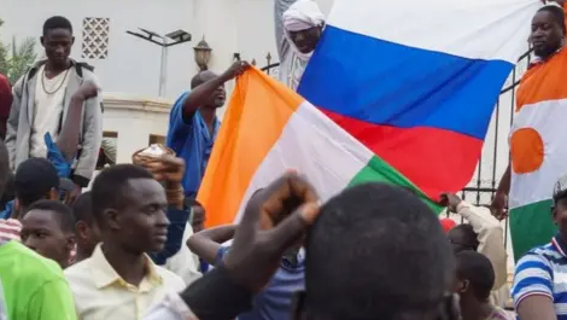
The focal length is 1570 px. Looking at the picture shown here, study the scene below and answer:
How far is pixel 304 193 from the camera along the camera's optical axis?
8.16 feet

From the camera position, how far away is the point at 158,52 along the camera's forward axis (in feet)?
85.8

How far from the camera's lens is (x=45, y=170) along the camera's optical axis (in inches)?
303

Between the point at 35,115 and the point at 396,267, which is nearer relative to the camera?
the point at 396,267

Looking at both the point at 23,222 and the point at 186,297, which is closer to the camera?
the point at 186,297

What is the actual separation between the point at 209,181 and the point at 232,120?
53 cm

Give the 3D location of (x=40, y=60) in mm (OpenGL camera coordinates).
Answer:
(-1485, 604, -9586)

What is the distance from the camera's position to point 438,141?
8.61 metres

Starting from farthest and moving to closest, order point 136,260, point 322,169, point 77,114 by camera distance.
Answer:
1. point 77,114
2. point 322,169
3. point 136,260

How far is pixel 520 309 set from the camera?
586cm

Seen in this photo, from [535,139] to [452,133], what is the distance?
1.64 feet

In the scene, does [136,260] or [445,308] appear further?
[136,260]

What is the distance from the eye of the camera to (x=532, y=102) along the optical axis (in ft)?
27.5

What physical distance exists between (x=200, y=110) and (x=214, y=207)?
172 centimetres

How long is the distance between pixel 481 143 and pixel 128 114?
8.43 metres

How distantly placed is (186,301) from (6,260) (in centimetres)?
181

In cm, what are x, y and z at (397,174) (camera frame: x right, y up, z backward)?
(57, -7, -777)

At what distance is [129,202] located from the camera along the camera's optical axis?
18.1 ft

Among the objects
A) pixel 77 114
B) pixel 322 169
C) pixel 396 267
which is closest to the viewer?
pixel 396 267

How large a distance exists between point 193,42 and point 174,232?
20.7ft

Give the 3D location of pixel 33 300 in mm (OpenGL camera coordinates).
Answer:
(-668, -374, -4196)

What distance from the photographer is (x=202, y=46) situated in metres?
12.5

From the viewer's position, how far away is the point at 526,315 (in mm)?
5794
